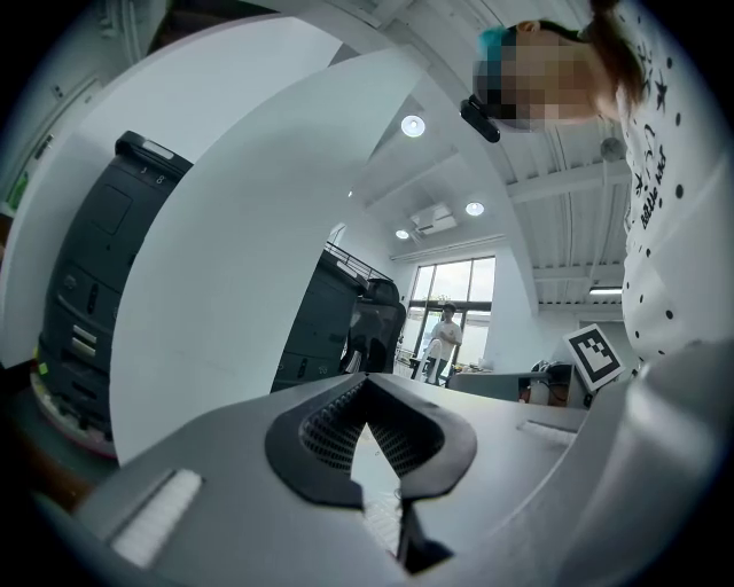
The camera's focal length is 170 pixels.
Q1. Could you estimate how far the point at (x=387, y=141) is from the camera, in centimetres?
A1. Looks like 366.2 centimetres.

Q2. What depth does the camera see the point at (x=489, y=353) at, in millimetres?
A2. 3832 millimetres, roughly.

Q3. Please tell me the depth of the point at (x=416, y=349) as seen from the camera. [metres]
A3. Around 5.700 metres.

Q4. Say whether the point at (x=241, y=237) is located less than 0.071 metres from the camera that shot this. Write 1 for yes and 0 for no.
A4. 0

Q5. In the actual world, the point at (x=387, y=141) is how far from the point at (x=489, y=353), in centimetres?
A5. Approximately 614.7 centimetres.

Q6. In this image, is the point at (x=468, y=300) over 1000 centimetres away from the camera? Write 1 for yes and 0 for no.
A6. 0

